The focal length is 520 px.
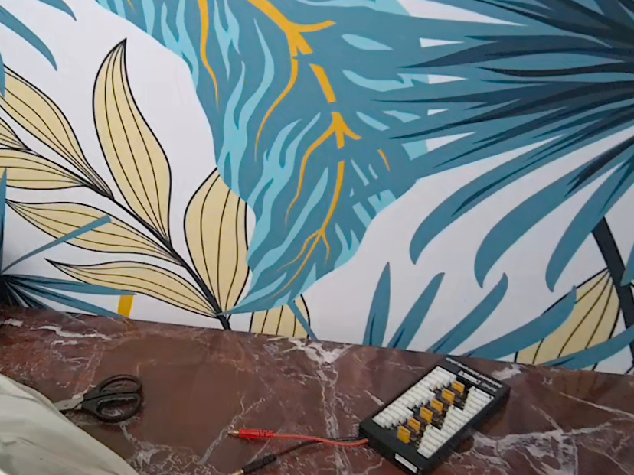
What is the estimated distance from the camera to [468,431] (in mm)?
542

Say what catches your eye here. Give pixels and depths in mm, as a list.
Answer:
- black connector board [436, 417]: 543 mm

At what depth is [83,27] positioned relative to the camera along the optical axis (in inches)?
21.21

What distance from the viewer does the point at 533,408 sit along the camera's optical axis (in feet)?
1.93

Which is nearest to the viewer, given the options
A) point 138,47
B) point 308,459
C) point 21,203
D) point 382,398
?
point 308,459

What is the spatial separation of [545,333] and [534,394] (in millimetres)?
75

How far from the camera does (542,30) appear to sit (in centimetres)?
53.3

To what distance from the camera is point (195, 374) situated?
602 mm

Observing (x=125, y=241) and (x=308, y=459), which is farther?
(x=125, y=241)

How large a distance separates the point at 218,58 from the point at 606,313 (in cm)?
47.1

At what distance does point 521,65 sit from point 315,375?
341 mm

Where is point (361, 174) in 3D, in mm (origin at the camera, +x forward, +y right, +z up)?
(595, 38, 60)

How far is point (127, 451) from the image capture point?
19.49 inches

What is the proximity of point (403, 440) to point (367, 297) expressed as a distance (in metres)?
0.18

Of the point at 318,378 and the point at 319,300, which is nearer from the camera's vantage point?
the point at 318,378

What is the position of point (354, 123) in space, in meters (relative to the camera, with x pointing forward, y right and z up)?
(0.573, 0.030, 0.106)

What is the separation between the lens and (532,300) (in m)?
0.64

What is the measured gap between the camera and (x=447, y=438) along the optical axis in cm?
52.2
